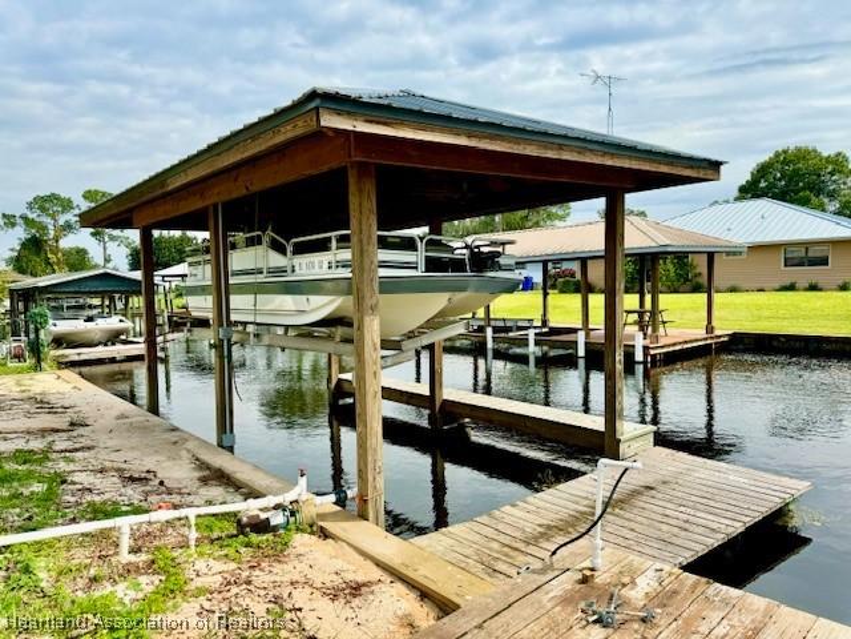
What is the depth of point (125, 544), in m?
3.998
